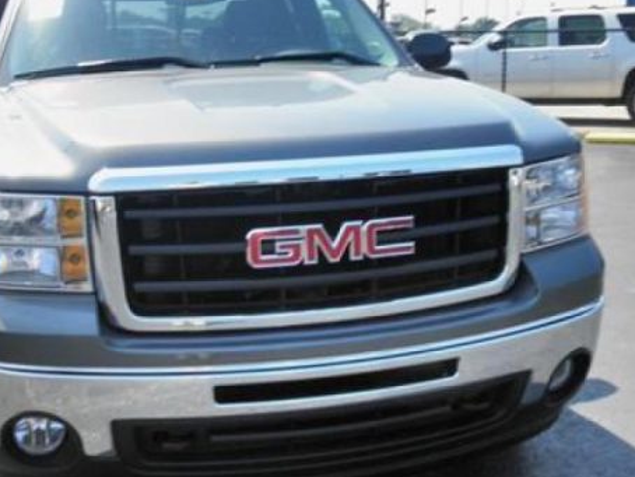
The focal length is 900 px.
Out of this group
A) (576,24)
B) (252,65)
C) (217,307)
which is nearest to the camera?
(217,307)

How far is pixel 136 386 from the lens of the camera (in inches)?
89.6

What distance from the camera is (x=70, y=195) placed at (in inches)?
91.5

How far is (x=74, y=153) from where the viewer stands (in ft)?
7.89

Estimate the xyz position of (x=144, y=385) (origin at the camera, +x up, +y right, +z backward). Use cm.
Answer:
(-37, -44, -227)

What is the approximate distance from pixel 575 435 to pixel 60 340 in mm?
2258

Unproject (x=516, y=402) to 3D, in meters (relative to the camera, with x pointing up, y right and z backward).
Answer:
(-0.47, 0.57, -2.67)

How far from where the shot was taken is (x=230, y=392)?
2.33 meters

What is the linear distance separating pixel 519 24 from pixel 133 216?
50.1ft

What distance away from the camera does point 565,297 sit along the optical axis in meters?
2.72

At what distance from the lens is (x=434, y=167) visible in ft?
8.28

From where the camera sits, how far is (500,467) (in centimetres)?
340

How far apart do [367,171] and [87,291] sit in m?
0.81

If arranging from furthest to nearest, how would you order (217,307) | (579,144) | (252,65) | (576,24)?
1. (576,24)
2. (252,65)
3. (579,144)
4. (217,307)

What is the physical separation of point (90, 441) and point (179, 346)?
1.14 feet

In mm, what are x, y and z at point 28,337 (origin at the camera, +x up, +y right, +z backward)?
(-257, -745, -2280)

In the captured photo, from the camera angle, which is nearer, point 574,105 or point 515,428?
point 515,428

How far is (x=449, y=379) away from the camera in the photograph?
2505 mm

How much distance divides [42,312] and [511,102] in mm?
1725

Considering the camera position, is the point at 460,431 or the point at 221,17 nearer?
the point at 460,431

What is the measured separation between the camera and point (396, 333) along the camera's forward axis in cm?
246

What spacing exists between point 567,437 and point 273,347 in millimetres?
1797
